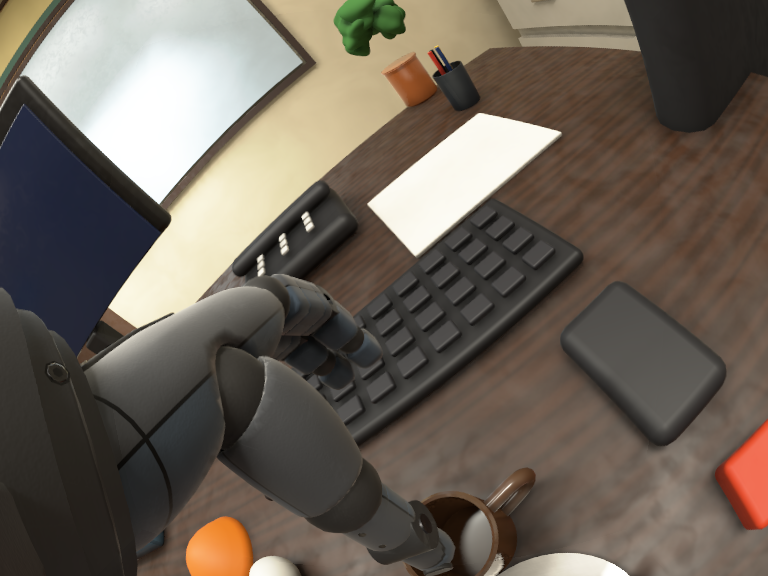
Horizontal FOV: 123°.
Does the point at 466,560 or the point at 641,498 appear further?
the point at 466,560

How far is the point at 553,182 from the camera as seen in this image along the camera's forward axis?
1.297ft

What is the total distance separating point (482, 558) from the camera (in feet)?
0.66

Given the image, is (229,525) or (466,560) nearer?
(466,560)

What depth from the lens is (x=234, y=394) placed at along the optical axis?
2.49 inches

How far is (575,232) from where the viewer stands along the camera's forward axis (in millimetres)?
334

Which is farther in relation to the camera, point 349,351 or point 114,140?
point 114,140

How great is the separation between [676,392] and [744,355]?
0.08 m

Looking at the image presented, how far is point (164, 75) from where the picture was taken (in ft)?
4.28

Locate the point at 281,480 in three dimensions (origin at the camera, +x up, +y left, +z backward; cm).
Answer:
(-4.1, 2.2, -6.6)

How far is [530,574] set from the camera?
6.88 inches

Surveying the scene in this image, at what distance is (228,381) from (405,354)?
29.9 cm

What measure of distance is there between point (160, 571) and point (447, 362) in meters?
0.58

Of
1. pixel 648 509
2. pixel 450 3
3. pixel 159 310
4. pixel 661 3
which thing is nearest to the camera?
pixel 648 509

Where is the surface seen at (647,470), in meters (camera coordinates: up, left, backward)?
(-0.125, -0.181, -0.176)

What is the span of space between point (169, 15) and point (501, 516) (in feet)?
6.80

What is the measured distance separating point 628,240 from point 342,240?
1.419ft

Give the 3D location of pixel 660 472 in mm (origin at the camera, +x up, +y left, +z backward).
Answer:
(-126, -188, -169)

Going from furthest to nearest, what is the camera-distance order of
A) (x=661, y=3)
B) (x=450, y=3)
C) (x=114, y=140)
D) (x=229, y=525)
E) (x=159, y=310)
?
(x=159, y=310), (x=450, y=3), (x=114, y=140), (x=229, y=525), (x=661, y=3)

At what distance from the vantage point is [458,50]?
5.657ft

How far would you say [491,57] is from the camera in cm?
79.0

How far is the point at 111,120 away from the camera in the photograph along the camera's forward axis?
4.269 feet

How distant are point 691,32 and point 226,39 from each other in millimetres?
1823
